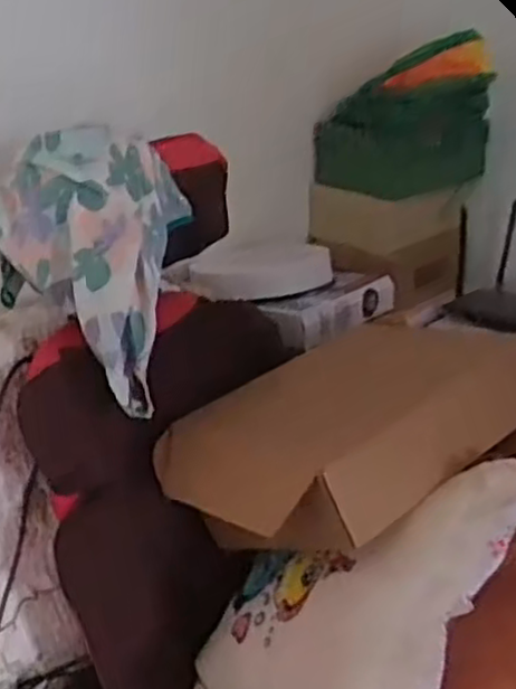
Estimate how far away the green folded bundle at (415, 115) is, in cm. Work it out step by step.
Edges: (314, 127), (489, 126)
Actual span ≈ 33.1 cm
Span in pixels = sqrt((489 - 314)^2 + (127 - 126)^2) = 175 px
Focal length ≈ 820 px
Distance = focal length * actual span / span in pixels = 820 * 33.1 / 175 = 155.1 cm
